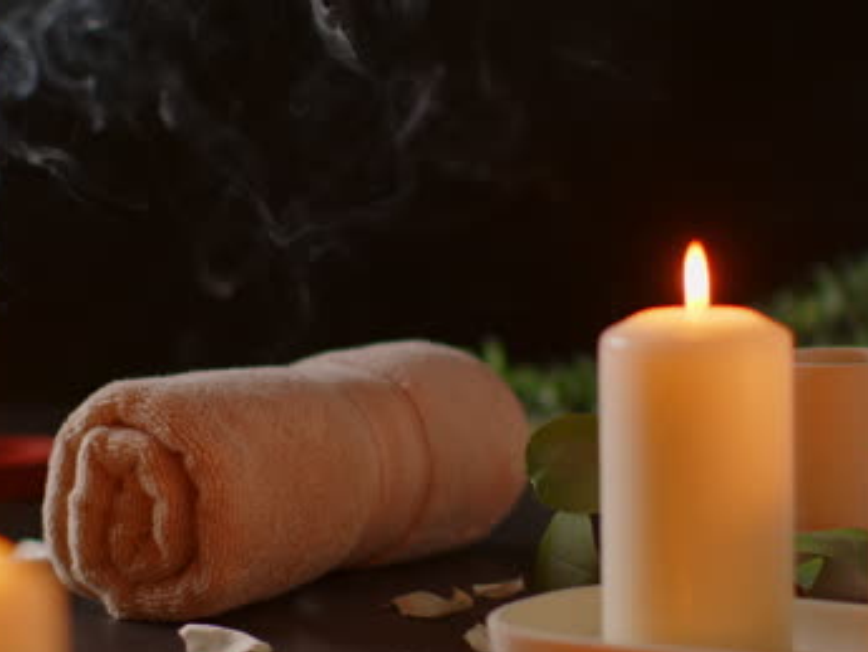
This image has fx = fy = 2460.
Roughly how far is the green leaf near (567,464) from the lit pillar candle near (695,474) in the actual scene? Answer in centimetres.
Looks like 17.4 cm.
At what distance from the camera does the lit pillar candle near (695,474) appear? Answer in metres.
It's 0.937 m away.
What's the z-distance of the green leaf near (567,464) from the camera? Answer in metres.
It's roughly 1.106 m from the lens.
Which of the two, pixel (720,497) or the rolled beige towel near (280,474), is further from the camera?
That would be the rolled beige towel near (280,474).
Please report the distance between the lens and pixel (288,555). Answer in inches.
I'd estimate 46.4 in.
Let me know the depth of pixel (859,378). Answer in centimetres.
116.3 cm, roughly.
